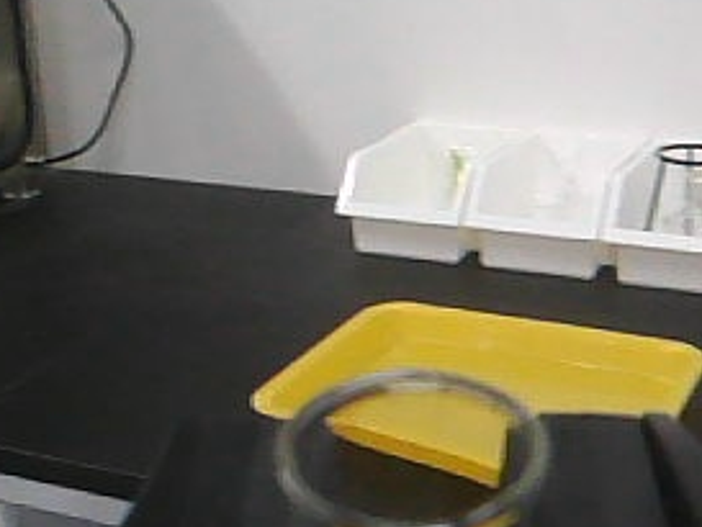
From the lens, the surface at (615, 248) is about 134 cm away.
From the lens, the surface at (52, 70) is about 187 cm away.
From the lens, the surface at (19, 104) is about 173 cm away.
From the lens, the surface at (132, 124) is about 184 cm away.
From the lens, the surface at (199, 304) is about 136 cm away.
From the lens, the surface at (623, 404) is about 105 cm away.
